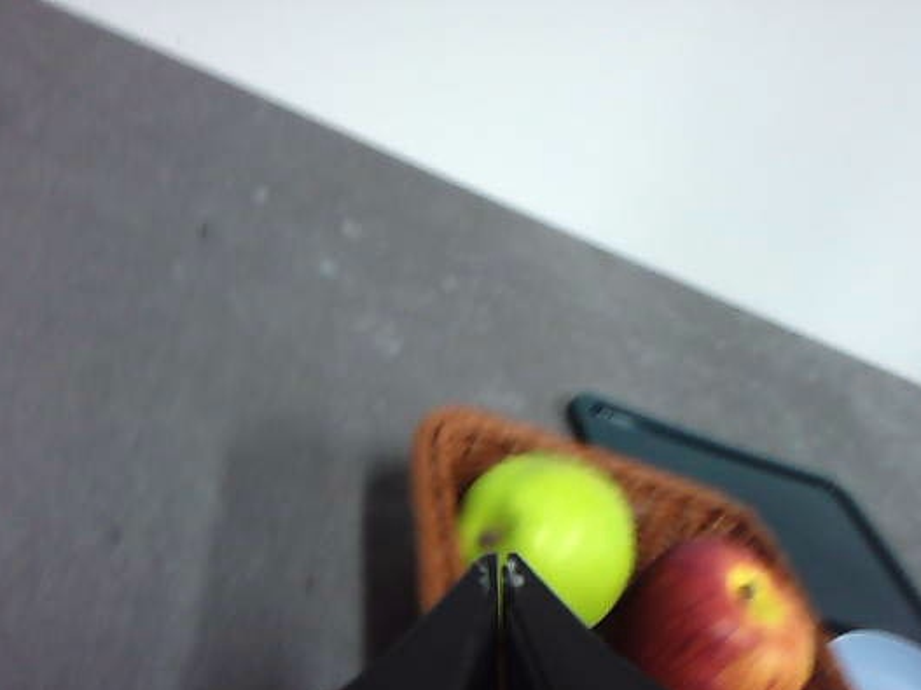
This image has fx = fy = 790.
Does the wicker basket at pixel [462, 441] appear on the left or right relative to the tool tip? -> Left.
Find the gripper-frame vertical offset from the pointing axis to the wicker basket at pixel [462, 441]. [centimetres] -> 5.6 centimetres down.
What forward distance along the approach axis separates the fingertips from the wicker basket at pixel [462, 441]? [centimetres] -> Roughly 20.9 centimetres.
